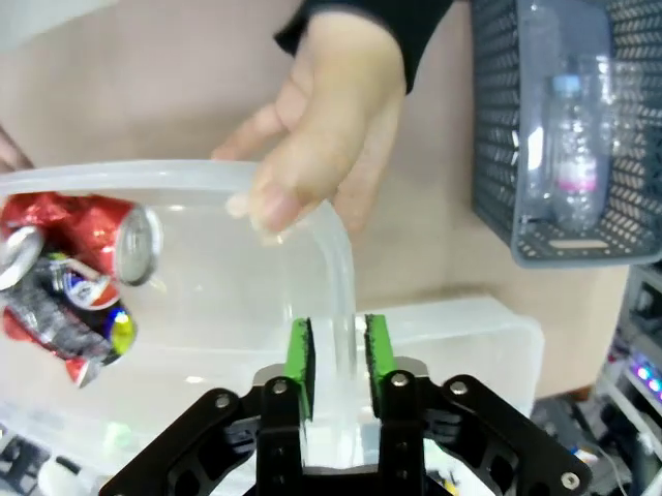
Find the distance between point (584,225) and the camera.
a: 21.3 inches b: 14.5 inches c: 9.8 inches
b: 14.5 inches
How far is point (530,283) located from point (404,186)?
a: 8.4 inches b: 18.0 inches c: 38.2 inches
a: 8.4 inches
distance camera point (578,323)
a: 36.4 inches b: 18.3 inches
b: 18.3 inches
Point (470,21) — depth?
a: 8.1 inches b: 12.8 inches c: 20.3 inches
b: 12.8 inches
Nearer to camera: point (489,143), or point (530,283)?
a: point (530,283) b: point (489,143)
b: point (489,143)
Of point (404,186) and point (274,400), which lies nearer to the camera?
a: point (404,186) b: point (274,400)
b: point (274,400)
